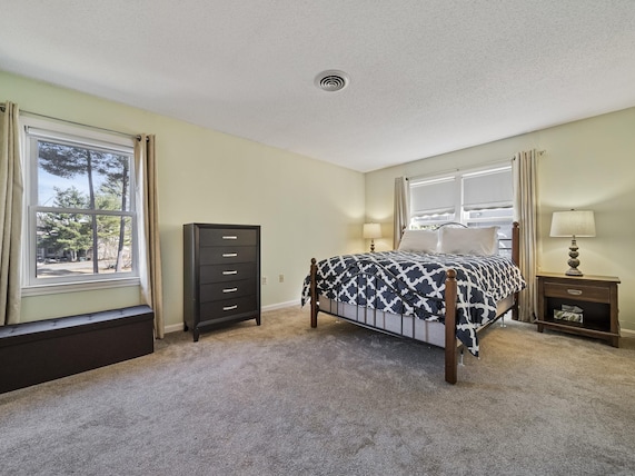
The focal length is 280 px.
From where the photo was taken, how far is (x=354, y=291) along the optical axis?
2.83 m

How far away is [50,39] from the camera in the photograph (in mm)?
1873

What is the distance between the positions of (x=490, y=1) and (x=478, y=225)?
3.13 m

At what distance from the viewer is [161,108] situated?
2.92 meters

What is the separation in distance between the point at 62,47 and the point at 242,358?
274 cm

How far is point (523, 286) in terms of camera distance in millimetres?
3436

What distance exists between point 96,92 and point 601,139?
17.4 ft

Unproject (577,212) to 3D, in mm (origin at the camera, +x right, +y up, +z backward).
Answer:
(2737, 263, -2995)

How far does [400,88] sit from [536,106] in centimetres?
154

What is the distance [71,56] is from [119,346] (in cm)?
232

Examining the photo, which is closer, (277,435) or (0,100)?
(277,435)

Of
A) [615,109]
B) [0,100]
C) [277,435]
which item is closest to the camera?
[277,435]

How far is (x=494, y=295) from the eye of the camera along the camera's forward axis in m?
2.64

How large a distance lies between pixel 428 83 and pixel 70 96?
3282 mm

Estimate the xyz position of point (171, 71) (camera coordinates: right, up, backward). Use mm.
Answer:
(-1205, 1371, -2266)

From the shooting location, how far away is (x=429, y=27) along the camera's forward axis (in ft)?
5.95

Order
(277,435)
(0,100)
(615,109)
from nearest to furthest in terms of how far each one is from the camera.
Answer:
(277,435) < (0,100) < (615,109)

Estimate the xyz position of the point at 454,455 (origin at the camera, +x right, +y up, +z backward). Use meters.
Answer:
(0.67, -1.06, -1.37)

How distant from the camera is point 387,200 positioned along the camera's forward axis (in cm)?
525

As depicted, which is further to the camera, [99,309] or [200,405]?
[99,309]

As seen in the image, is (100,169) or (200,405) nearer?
(200,405)

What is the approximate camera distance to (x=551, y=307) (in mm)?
3307

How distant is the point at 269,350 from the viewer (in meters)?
2.58
